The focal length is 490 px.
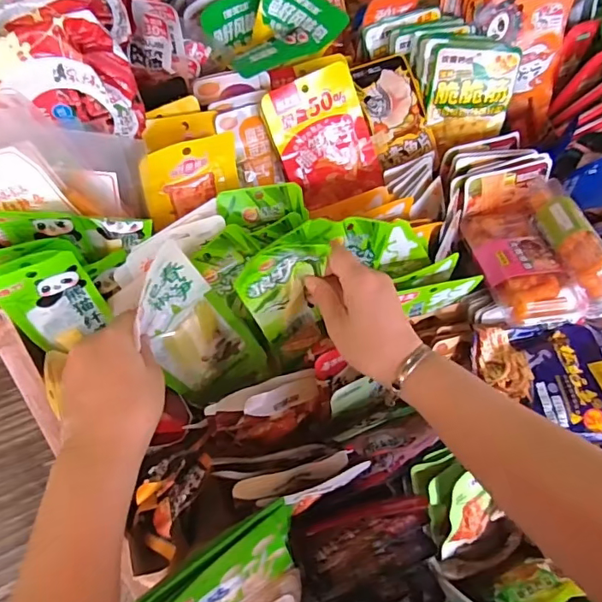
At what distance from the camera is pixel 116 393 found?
12.27 inches

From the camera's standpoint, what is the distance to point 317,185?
53.2 centimetres

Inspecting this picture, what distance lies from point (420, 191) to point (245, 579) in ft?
1.29

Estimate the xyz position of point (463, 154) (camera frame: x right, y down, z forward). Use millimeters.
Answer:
(171, -154, 517)

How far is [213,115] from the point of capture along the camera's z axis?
473 millimetres

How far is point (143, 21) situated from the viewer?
1.433ft

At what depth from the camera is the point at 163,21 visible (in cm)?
43.6

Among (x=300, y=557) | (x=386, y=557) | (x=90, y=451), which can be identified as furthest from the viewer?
(x=300, y=557)

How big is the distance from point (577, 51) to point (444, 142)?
8.58 inches

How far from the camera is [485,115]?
0.55m

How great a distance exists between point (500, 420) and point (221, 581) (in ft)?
0.78

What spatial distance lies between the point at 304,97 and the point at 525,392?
34.8 centimetres

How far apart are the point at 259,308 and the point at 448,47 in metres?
0.36

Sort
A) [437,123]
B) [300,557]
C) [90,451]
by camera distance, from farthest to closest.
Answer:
[437,123]
[300,557]
[90,451]

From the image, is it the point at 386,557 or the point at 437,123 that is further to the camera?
the point at 437,123

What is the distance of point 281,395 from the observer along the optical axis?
0.43m

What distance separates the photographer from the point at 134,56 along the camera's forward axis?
1.515ft

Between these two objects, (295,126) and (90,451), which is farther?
(295,126)

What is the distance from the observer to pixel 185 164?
0.42 m

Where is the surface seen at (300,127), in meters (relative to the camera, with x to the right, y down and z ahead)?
(0.000, -0.176, 0.502)

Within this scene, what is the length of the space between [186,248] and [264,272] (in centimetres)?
9.9

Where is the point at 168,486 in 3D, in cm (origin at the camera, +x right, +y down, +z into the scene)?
(-12.0, 16.7, 44.4)
